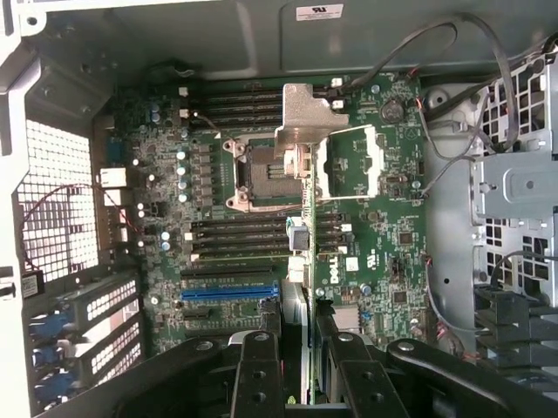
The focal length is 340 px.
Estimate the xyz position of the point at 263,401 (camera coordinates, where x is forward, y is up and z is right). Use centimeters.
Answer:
(7.3, -4.0, -0.3)

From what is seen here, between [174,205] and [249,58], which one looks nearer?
[249,58]

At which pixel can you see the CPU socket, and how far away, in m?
(261,174), 0.333 m

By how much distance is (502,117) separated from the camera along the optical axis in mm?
311

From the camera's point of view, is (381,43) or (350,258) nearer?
(381,43)

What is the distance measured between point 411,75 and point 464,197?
0.133 metres

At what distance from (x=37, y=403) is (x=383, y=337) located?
0.932 feet

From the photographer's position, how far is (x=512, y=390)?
3.11 inches

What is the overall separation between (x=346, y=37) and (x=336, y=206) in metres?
0.148

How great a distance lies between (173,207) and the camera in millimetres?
337

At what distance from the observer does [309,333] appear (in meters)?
0.135

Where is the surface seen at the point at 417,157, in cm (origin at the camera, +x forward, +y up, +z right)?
(33.3, 5.5, 13.5)

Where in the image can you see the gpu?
[306,218]

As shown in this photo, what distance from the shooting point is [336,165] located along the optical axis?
33.3cm

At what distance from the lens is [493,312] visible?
0.874 feet

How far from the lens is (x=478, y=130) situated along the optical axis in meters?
0.314

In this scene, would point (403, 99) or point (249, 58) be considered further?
point (403, 99)

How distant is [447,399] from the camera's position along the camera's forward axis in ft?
0.289

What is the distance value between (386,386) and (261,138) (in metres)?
0.280
